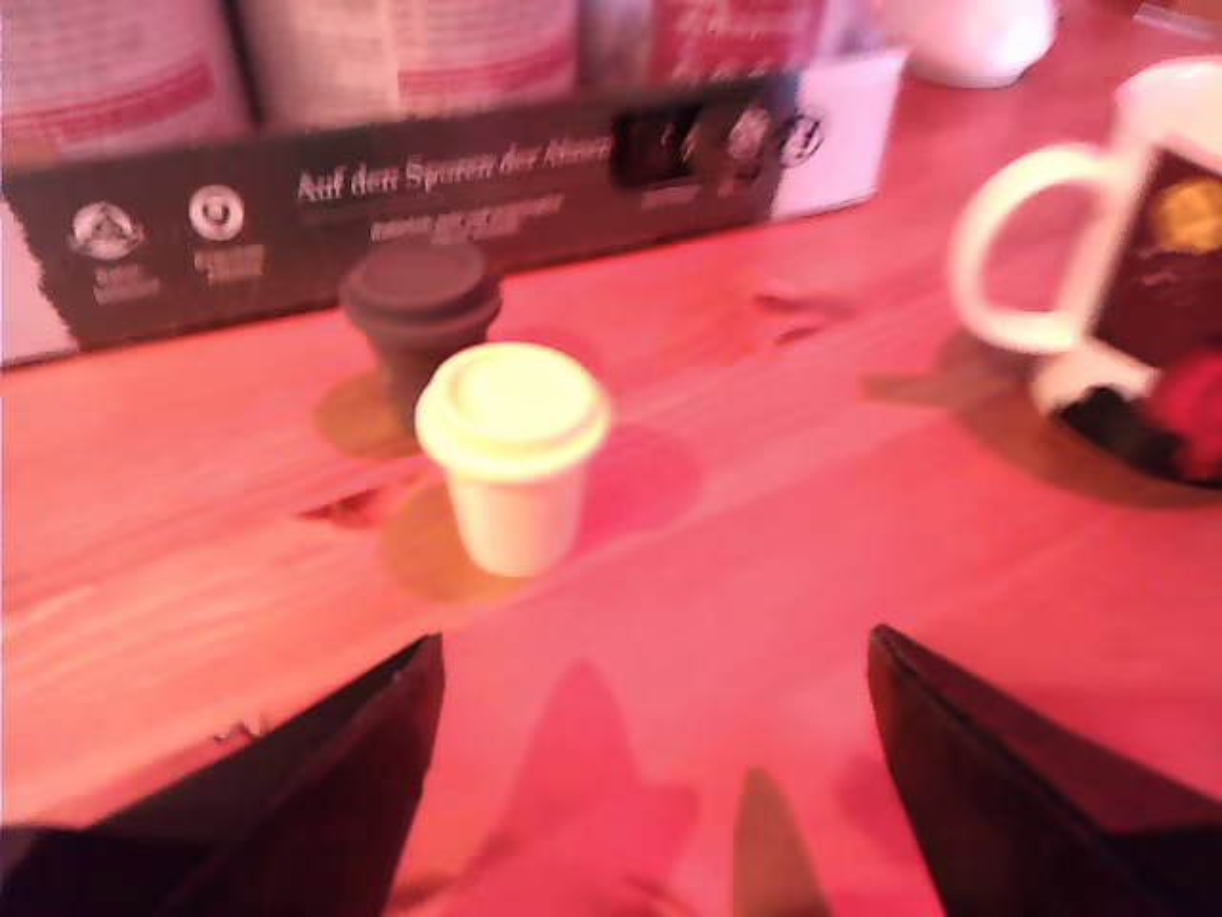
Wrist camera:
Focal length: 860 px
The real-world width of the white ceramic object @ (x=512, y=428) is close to 3.3 cm.
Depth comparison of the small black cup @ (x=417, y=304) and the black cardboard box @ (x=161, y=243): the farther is the black cardboard box.
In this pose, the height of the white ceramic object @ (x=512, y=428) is 4.2 cm.
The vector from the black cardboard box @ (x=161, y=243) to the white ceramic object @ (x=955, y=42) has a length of 36.3 cm.
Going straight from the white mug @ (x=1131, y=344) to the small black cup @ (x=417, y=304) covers 16.5 cm.
